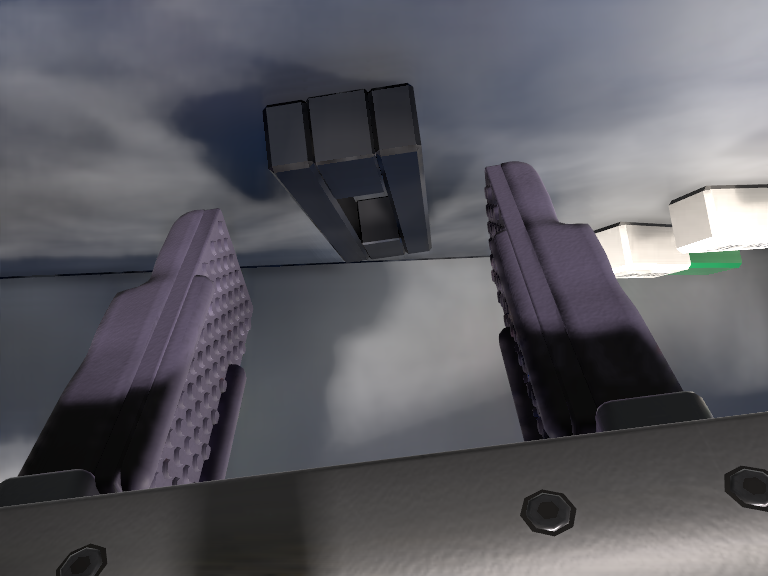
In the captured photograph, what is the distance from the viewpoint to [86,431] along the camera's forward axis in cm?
9.2

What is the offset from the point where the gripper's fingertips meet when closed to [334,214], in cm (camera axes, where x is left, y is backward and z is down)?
(0.7, -1.4, -0.8)

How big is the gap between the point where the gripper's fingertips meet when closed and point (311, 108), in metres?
0.034

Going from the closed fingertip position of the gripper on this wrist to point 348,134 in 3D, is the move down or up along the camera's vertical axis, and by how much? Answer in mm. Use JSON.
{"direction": "up", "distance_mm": 19}

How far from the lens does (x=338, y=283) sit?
0.962 feet

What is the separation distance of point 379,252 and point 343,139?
90 millimetres

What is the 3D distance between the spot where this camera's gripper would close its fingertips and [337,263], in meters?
0.143

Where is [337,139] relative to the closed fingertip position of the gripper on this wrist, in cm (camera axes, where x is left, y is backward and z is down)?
(0.4, 2.3, -1.8)

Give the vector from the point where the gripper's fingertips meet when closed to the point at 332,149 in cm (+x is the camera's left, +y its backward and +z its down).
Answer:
(0.5, 2.3, -1.6)

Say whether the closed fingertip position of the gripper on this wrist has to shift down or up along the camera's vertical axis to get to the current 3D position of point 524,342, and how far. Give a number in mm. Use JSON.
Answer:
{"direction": "down", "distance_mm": 18}

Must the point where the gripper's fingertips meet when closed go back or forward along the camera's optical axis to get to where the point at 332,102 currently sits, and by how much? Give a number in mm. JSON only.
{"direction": "back", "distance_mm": 22}

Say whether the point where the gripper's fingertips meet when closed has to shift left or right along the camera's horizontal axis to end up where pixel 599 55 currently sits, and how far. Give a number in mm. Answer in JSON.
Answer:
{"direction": "right", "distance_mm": 47}

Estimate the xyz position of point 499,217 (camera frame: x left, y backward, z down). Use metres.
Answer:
(-0.022, -0.128, -0.013)

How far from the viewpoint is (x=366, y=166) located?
5.30 inches

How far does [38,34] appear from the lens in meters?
0.101

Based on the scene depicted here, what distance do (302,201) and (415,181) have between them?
0.026m

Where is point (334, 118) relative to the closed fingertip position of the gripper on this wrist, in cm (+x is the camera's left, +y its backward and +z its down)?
(0.5, 2.2, -2.2)

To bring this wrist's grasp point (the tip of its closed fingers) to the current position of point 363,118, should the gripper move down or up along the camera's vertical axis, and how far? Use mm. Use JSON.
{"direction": "up", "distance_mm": 22}

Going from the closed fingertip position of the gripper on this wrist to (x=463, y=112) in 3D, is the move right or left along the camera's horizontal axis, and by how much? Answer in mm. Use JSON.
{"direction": "right", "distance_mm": 23}
